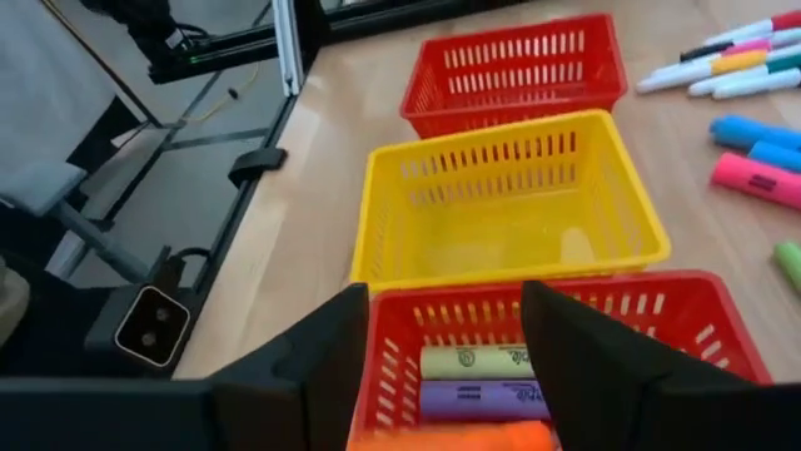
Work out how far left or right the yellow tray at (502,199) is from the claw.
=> Close to 6.0 centimeters right.
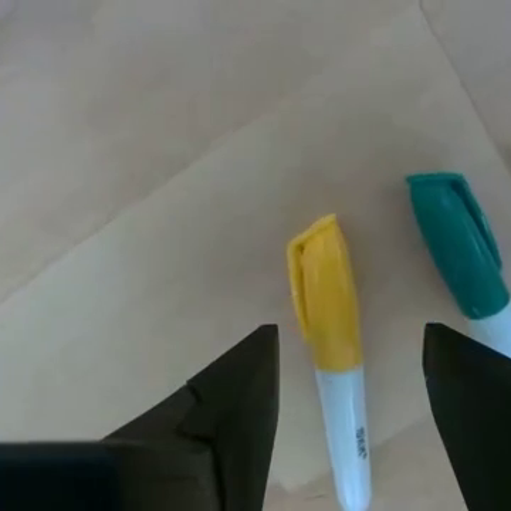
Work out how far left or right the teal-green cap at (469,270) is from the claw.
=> Close to 3.0 centimeters right.
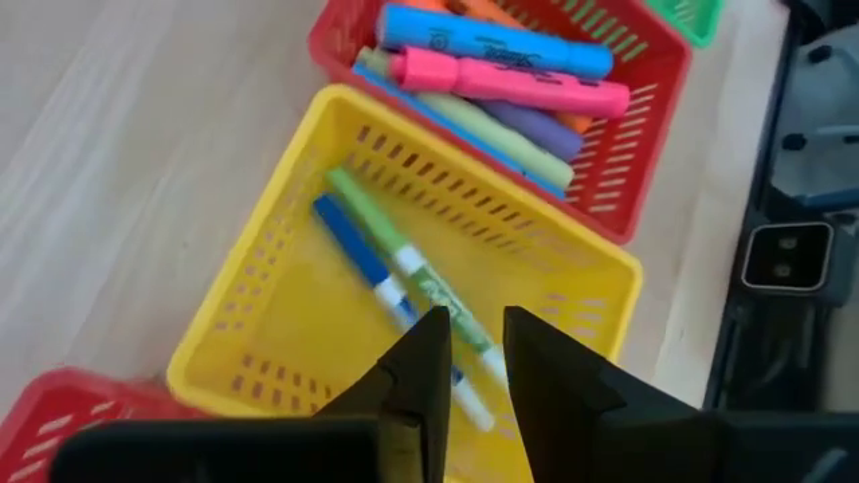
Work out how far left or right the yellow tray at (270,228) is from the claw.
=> Close to 6.6 centimeters left.
